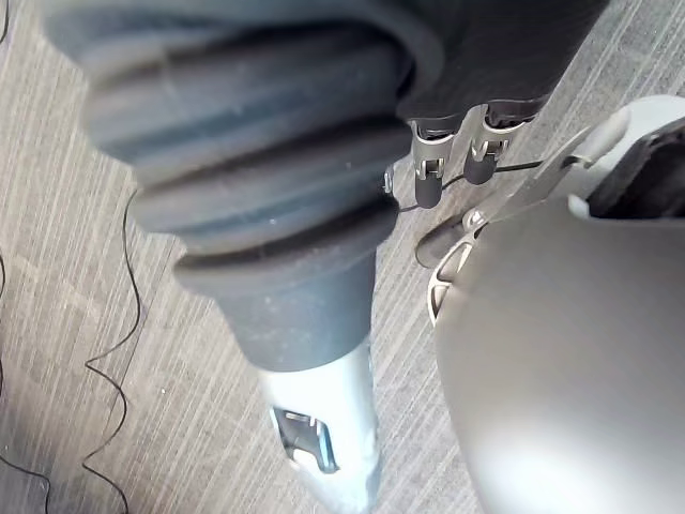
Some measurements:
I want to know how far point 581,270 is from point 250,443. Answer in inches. It comes to 35.1 inches.
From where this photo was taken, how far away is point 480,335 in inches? Depth: 3.5 inches.
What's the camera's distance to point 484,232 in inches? It's 5.7 inches away.
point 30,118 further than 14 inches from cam Yes
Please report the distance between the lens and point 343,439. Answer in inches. About 2.8 inches.
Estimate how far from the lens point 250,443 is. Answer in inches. I'd estimate 31.7 inches.
